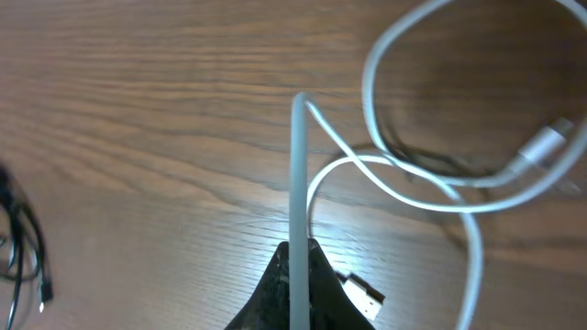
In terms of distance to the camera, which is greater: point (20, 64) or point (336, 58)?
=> Point (20, 64).
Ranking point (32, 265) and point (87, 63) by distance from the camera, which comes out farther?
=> Point (32, 265).
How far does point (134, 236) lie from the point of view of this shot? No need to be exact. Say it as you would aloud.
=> Twenty-five centimetres.
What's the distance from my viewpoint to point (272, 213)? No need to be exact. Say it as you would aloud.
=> Twenty-one centimetres.
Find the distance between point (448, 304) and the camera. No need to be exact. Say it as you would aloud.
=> Eighteen centimetres.
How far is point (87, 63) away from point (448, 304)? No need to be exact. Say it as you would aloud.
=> Thirty-two centimetres.
